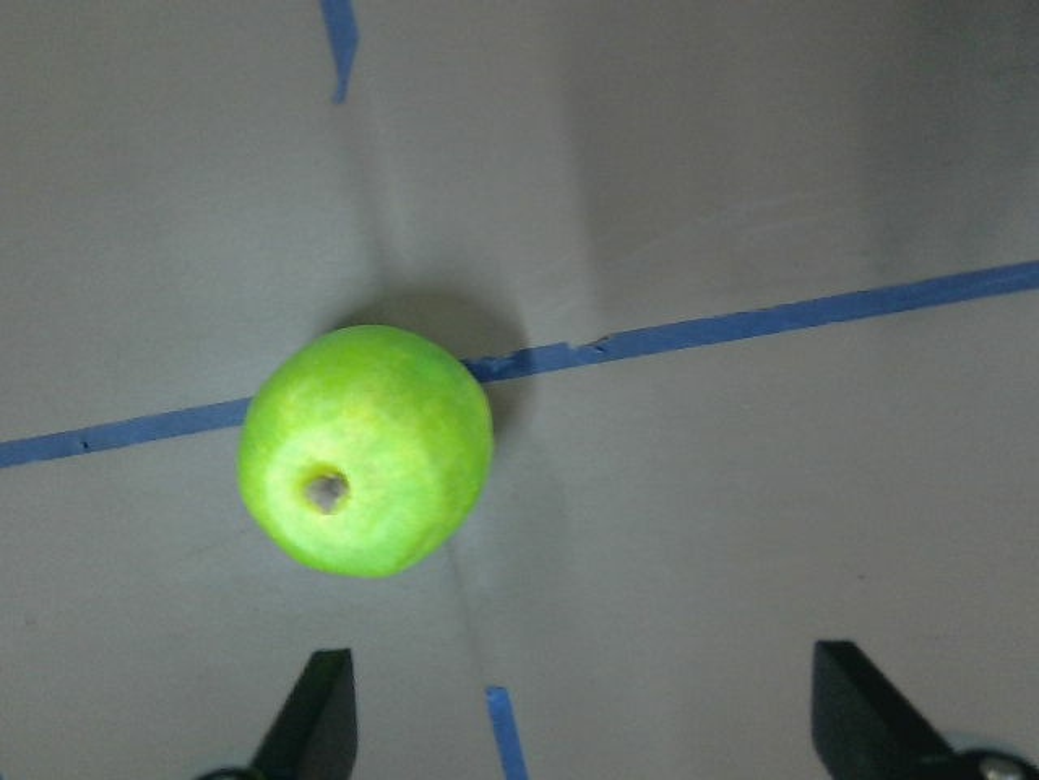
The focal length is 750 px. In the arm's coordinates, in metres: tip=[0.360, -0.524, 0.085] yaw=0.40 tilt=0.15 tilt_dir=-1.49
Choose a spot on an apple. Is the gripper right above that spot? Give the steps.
Apple: pixel (366, 450)
Going straight down, the gripper lands at: (574, 494)
Error right in the picture ≈ -0.055 m
Error up in the picture ≈ 0.033 m
Picture right, in the arm's axes = (cos(yaw), sin(yaw)) = (cos(0.40), sin(0.40)) = (0.921, 0.389)
Picture up, in the arm's axes = (-sin(yaw), cos(yaw)) = (-0.389, 0.921)
Move = error right × picture right + error up × picture up = -0.055 × (0.921, 0.389) + 0.033 × (-0.389, 0.921) = (-0.063, 0.009) m
Target = tip + move = (0.360, -0.524) + (-0.063, 0.009) = (0.297, -0.515) m
Length of the move = √((-0.063)² + 0.009²) = 0.064 m
Lined up (within 0.02 m)? 0.064 ≥ 0.02, so no
